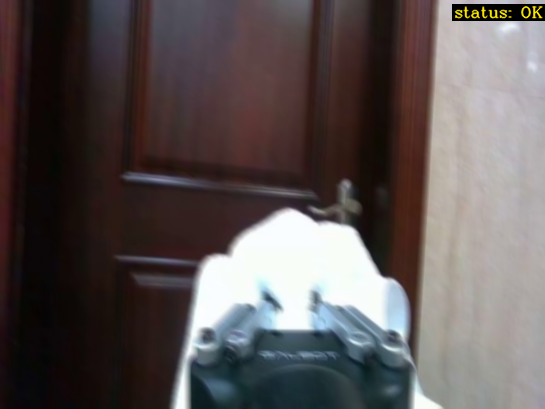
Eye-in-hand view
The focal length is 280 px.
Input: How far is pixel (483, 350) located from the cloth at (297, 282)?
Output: 663 mm
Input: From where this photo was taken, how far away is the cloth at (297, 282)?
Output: 188 mm
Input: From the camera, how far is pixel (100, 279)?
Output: 604 mm
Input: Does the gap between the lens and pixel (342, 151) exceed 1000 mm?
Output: no
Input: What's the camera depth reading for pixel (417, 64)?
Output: 577 mm
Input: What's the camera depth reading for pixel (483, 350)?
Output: 623 mm
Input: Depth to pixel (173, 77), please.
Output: 627 mm
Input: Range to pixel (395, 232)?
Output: 580 mm
